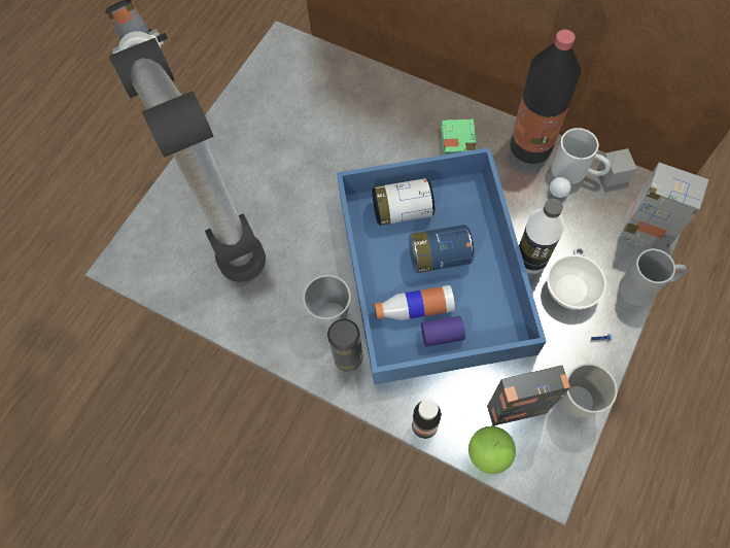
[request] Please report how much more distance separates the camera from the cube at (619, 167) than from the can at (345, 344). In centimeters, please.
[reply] 22 cm
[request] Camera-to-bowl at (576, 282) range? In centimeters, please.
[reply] 129 cm
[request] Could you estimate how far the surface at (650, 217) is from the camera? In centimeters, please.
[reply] 123 cm
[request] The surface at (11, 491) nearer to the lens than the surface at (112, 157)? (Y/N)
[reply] Y
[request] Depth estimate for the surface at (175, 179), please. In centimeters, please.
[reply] 142 cm
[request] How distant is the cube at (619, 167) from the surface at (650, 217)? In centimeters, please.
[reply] 15 cm
